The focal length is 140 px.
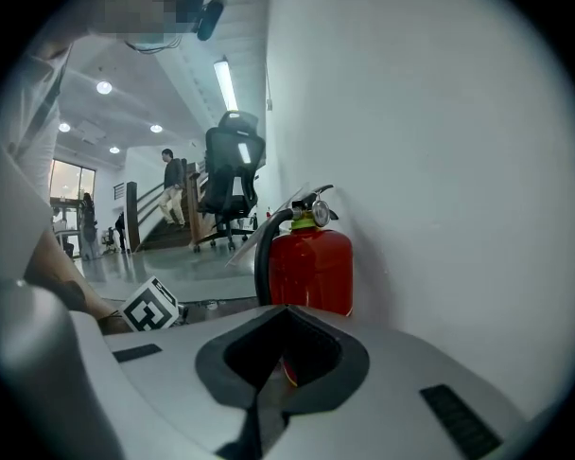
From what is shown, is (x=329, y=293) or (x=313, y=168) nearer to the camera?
(x=329, y=293)

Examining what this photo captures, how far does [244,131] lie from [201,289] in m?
1.168

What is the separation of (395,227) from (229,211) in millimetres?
1182

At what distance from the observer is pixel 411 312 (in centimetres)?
11.5

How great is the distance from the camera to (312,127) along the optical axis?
0.330 metres

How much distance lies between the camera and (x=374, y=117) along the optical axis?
0.136 meters

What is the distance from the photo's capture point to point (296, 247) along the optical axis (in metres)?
0.161

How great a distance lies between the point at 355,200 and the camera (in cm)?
21.6

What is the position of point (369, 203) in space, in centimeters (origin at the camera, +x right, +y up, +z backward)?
(11.5, 3.7, -18.3)

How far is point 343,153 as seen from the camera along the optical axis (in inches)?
8.78

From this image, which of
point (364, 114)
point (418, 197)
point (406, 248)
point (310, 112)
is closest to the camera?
point (418, 197)

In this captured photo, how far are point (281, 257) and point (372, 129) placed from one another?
7.89 inches

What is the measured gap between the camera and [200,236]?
182.2cm

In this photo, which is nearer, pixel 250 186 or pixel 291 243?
pixel 291 243

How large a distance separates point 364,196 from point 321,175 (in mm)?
168

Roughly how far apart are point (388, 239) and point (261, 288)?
0.159 metres

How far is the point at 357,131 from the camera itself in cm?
17.4

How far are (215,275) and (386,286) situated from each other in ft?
1.649

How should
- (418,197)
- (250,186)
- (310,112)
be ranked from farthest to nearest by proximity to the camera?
(250,186)
(310,112)
(418,197)

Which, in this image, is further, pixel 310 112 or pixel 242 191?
pixel 242 191

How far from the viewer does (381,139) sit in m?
0.136

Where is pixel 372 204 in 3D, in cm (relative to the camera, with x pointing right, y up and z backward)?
(11.6, 3.5, -17.7)

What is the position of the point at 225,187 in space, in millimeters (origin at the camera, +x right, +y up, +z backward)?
(-512, 350, -1104)
